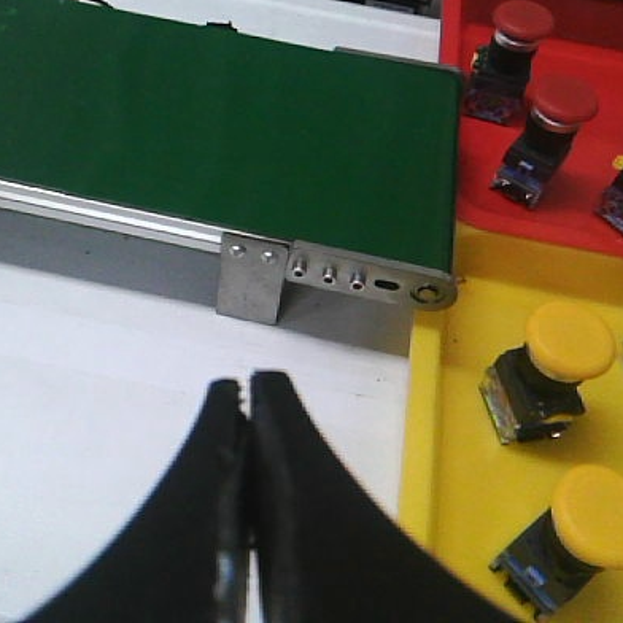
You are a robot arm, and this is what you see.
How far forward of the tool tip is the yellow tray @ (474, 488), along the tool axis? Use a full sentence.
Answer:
The forward distance from the fingertips along the approach axis to the yellow tray @ (474, 488) is 0.21 metres.
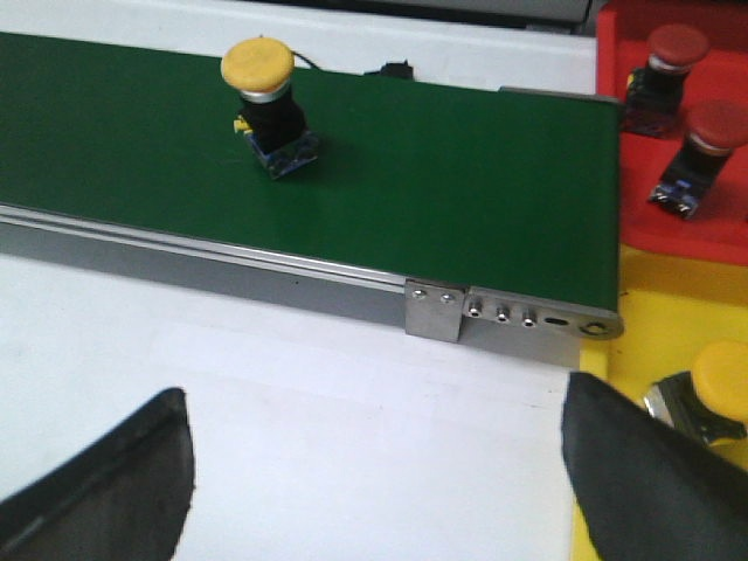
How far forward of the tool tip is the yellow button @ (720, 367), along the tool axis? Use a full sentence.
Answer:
The forward distance from the fingertips along the approach axis to the yellow button @ (720, 367) is 0.14 metres.
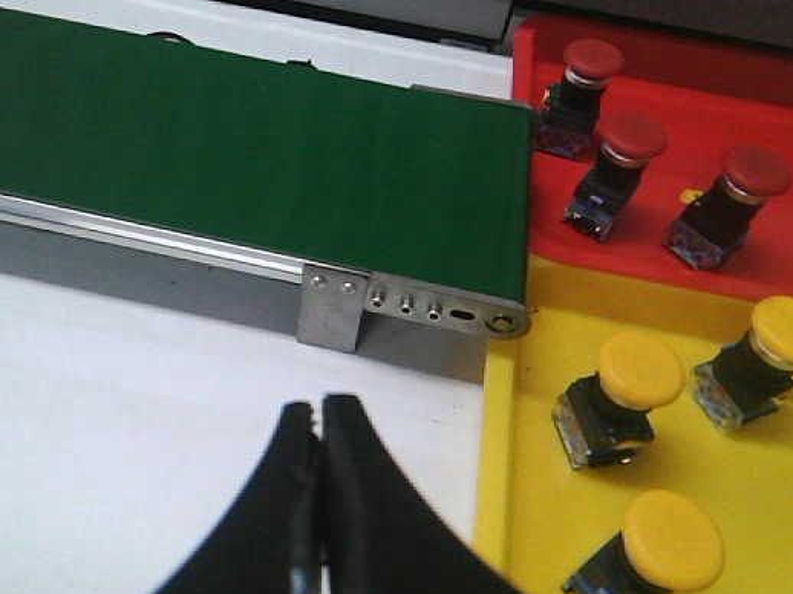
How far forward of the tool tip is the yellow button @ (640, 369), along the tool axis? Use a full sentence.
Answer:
The forward distance from the fingertips along the approach axis to the yellow button @ (640, 369) is 0.20 metres.
